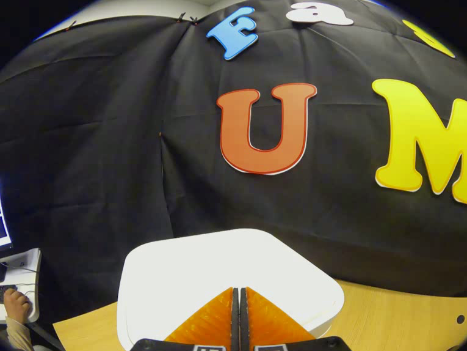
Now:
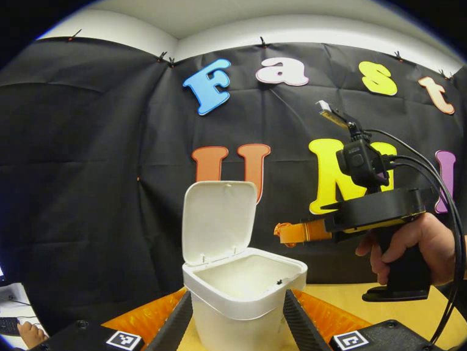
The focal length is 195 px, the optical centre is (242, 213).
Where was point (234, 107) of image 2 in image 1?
[266, 48]
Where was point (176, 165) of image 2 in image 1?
[200, 115]
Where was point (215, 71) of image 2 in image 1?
[239, 18]
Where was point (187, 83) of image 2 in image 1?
[210, 34]
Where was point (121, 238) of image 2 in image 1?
[140, 201]
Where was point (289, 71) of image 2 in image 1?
[326, 13]
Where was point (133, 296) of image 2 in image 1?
hidden
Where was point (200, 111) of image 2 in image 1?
[226, 56]
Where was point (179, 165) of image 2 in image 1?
[203, 114]
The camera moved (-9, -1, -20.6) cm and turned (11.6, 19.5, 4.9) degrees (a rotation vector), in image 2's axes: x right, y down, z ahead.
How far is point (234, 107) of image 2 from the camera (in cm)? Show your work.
Match in image 1: (266, 48)
Lens distortion: too large to triangulate
Depth ≈ 70.3 cm
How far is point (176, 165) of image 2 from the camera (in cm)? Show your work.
Match in image 1: (200, 115)
Lens distortion: too large to triangulate
Depth ≈ 76.6 cm
